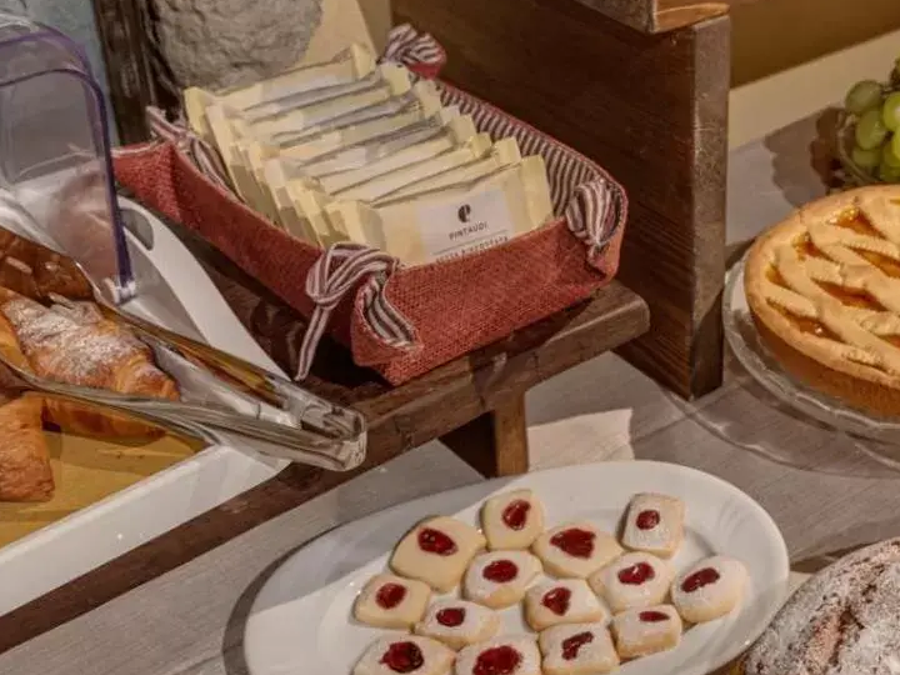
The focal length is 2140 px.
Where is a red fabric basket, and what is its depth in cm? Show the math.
Location: (406, 291)
Opposite edges: (119, 183), (615, 263)
Apparent span = sqrt((615 - 119)^2 + (263 - 183)^2) = 502 px
Actual span: about 29.5 cm
Distance = focal length * actual span / apparent span = 2140 * 29.5 / 502 = 125.8 cm
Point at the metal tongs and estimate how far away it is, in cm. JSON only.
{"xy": [10, 383], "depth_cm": 112.5}
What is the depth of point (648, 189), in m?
1.409
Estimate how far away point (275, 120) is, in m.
1.348
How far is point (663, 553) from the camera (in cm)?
127.2
